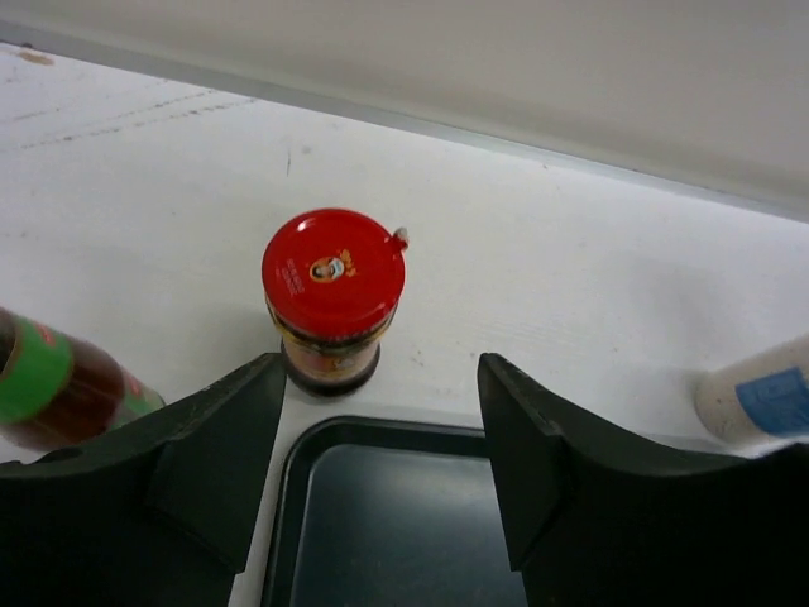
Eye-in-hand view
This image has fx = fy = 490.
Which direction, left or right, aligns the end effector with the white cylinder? Horizontally, the white cylinder is offset from the gripper to the right.
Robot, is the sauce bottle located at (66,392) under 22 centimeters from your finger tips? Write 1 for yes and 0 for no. 1
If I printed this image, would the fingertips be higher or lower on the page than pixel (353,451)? The fingertips are higher in the image.
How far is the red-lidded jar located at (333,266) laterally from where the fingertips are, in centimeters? The lateral offset of the red-lidded jar located at (333,266) from the gripper fingertips is 2.4 centimeters left.
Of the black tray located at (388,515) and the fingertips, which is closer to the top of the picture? The fingertips are nearer the top of the picture than the black tray located at (388,515).
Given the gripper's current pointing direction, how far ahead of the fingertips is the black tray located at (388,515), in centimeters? The along-axis distance from the fingertips to the black tray works out to 1.6 centimeters.
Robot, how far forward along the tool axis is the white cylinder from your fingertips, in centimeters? The white cylinder lies ahead of the gripper tips, along the gripper axis, by 7.6 centimeters.
